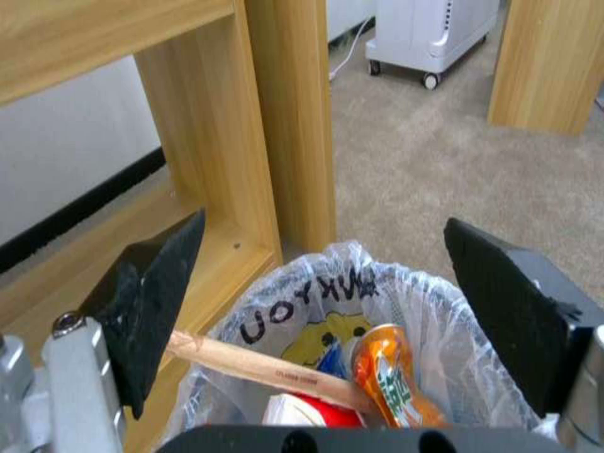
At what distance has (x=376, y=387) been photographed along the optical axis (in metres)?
0.24

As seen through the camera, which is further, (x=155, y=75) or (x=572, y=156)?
(x=572, y=156)

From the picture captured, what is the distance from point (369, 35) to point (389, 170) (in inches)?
38.79

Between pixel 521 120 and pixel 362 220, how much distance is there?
565mm

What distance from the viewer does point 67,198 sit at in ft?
2.76

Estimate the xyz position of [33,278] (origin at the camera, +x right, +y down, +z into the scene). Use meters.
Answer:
(-0.535, 0.075, 0.604)

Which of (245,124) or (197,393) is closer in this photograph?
(197,393)

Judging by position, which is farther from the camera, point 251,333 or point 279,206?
point 279,206

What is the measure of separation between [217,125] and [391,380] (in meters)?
0.43

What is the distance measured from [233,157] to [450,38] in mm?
937

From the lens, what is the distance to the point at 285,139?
23.92 inches

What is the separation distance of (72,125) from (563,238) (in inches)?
47.46

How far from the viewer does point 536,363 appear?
0.09 m

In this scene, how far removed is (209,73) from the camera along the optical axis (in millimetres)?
488

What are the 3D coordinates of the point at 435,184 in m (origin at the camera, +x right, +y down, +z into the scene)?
(0.365, -0.091, 0.852)

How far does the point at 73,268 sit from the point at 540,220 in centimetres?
101.1

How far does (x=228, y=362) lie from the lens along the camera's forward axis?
235 millimetres

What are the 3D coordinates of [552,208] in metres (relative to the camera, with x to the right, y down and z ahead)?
(0.586, -0.034, 0.722)

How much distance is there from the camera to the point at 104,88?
84.4 centimetres

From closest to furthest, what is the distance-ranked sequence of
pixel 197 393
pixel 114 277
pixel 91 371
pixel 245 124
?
pixel 91 371
pixel 114 277
pixel 197 393
pixel 245 124

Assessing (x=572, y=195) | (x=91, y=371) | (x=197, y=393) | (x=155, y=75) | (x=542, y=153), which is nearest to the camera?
(x=91, y=371)

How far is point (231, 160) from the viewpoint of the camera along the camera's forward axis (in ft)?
1.83

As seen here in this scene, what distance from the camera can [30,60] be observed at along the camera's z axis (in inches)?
8.30
